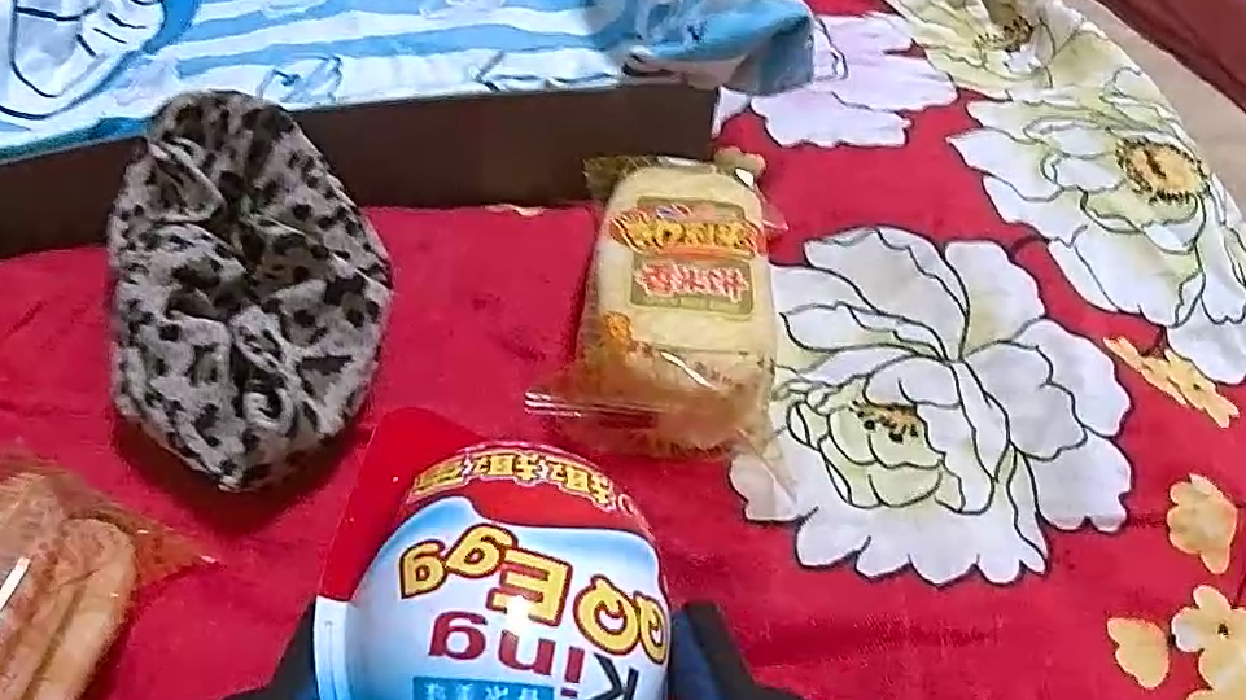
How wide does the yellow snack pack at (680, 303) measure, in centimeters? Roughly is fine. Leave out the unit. 4
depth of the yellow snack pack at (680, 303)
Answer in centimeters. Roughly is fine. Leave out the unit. 16
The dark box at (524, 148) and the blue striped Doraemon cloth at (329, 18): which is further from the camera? blue striped Doraemon cloth
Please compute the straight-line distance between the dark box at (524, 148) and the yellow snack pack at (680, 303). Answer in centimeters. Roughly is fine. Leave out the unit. 8
